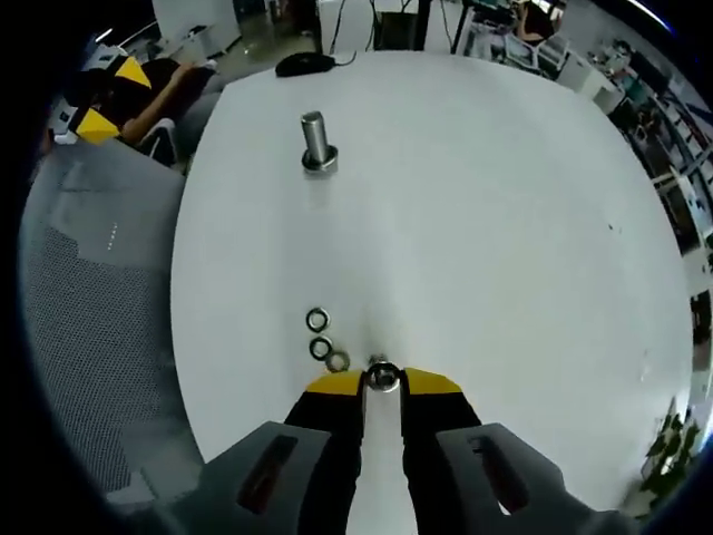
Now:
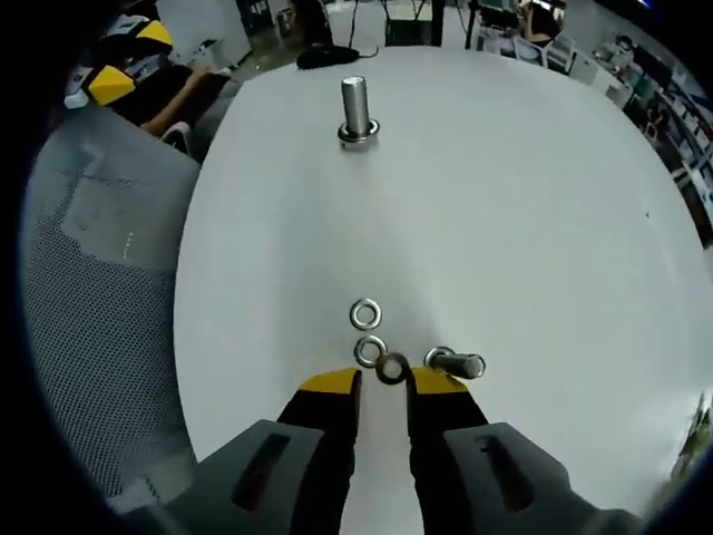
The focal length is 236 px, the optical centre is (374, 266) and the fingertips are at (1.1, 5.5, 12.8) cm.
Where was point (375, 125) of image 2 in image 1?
[336, 152]
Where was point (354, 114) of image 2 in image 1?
[315, 145]
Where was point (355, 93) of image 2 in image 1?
[314, 129]
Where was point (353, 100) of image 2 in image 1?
[313, 135]
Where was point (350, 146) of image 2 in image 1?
[312, 172]
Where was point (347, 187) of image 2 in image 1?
[308, 212]
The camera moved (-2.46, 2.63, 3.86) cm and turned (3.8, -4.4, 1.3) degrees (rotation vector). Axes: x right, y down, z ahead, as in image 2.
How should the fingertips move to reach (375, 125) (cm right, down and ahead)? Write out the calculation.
Match in image 1: (336, 152)
Lens distortion: too large to triangulate
Depth by eye: about 17.9 cm
Right of the camera: about 0.1 cm
Down from the camera: about -12.3 cm
From the fingertips = (right, down, depth) - fingertips = (0.1, -12.3, 17.9) - (1.1, 5.5, 12.8) = (-1.0, -17.8, 5.1) cm
Between the fingers? no
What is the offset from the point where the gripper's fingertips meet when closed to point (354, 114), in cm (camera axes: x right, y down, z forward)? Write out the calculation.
Match in image 1: (315, 145)
Lens distortion: too large to triangulate
Depth by eye: about 15.8 cm
Right of the camera: about -1.6 cm
Down from the camera: about -12.0 cm
From the fingertips = (right, down, depth) - fingertips = (-1.6, -12.0, 15.8) - (1.1, 5.5, 12.8) = (-2.7, -17.5, 3.0) cm
Between the fingers? no
